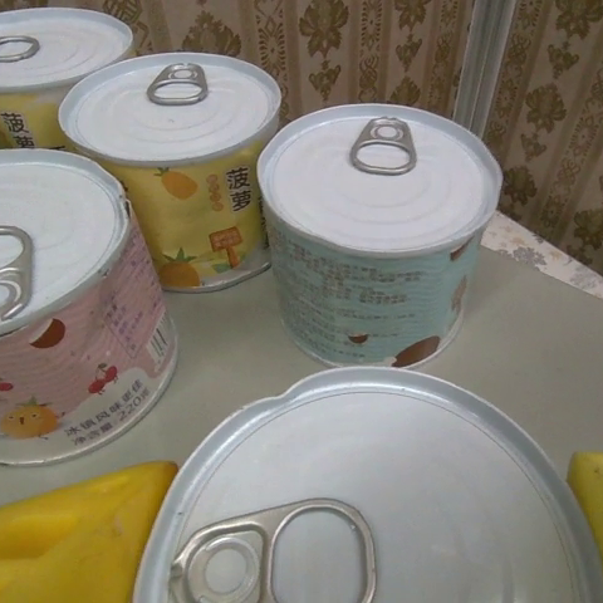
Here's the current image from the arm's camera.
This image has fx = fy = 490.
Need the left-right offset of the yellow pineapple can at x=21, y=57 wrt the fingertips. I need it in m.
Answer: 0.14 m left
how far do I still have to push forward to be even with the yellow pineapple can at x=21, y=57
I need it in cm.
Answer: 14 cm
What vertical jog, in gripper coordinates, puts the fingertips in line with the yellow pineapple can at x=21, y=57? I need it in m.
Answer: 0.08 m up
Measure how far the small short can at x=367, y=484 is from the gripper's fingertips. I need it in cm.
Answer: 1 cm
